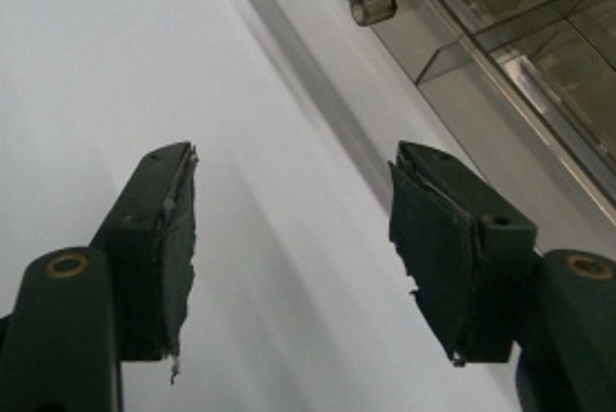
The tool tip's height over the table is 5 cm.
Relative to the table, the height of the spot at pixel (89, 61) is 0 cm.
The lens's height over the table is 15 cm.
